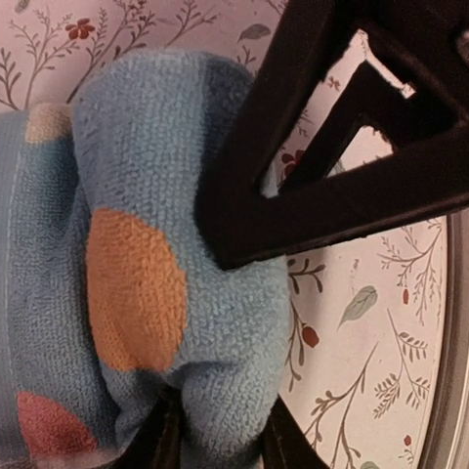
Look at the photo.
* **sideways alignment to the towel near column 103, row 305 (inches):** left by 1.1
